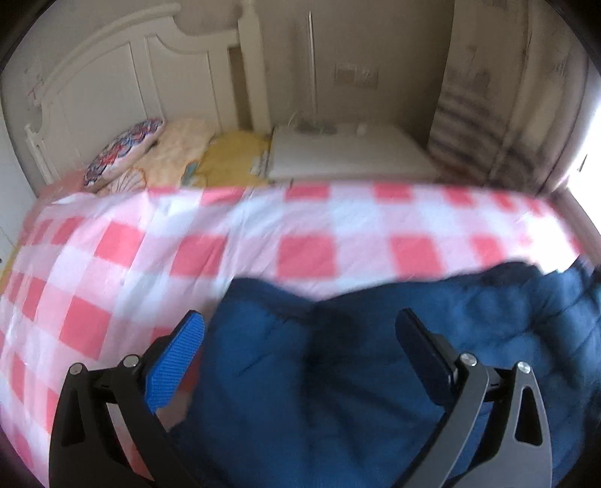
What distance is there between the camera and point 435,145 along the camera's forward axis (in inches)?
25.95

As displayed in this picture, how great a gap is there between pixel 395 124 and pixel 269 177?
67.2 cm

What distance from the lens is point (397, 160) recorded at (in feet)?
2.128

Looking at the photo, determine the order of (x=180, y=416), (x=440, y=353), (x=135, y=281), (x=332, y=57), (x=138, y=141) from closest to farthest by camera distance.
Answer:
(x=440, y=353) < (x=180, y=416) < (x=135, y=281) < (x=138, y=141) < (x=332, y=57)

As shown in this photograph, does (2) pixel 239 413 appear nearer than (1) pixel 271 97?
Yes

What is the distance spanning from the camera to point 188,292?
7.98 inches

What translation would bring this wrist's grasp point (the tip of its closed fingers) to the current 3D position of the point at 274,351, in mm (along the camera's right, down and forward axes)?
(-16, 29, 4)

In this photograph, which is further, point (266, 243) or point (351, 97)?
point (351, 97)

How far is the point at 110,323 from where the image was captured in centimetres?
16.8

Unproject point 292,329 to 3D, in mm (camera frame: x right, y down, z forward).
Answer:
(-5, 52, 144)

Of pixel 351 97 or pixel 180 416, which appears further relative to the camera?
pixel 351 97

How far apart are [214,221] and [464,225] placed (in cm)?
31.9

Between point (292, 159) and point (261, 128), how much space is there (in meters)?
0.308

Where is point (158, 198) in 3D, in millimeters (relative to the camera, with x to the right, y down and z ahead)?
(-194, -70, 271)

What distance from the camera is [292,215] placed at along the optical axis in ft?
0.877

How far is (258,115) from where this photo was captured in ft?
2.595

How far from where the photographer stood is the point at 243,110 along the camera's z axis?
0.785m

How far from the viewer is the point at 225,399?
10.9cm

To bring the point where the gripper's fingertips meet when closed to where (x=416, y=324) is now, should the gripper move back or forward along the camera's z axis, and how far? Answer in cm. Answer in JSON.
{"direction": "back", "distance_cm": 3.9}

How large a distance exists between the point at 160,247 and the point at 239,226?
98 mm

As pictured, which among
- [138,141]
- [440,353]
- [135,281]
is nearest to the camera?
[440,353]

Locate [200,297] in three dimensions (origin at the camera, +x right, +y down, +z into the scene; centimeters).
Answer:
(-9.4, 4.5, 20.0)

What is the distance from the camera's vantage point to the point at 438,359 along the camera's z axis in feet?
0.228

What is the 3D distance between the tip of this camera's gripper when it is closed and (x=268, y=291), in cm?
3.7

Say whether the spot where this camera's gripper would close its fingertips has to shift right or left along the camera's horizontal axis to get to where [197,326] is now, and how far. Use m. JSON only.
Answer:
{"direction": "left", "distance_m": 0.051}

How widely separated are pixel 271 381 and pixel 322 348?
0.037 metres

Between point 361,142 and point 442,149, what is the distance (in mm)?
288
